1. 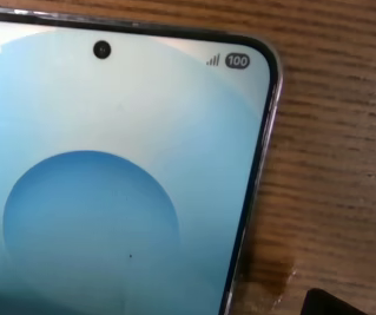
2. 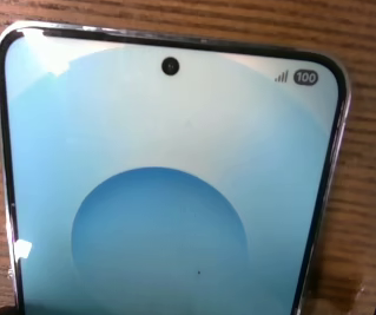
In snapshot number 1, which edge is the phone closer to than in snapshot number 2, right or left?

left

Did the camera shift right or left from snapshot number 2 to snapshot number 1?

right

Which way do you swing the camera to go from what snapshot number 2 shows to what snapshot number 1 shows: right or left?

right

